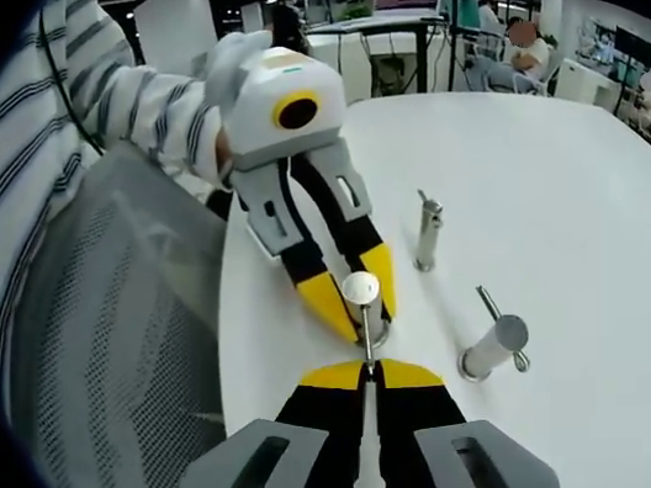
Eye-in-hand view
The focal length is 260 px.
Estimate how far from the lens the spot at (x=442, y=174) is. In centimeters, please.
27.8 cm

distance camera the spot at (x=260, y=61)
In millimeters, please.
116 mm

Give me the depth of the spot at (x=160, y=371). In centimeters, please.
16.6 cm

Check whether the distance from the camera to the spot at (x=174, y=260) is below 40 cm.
yes

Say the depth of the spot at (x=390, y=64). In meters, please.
1.934 m

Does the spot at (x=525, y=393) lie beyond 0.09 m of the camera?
yes

